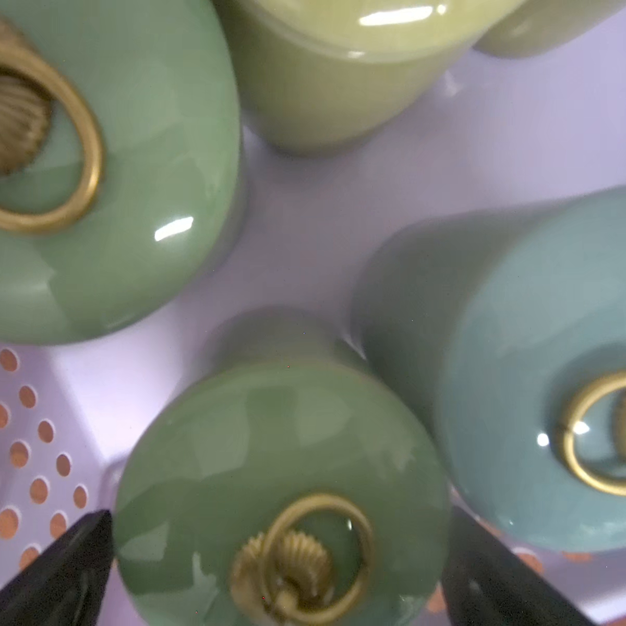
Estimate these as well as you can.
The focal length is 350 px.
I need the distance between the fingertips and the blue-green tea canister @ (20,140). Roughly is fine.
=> roughly 10 centimetres
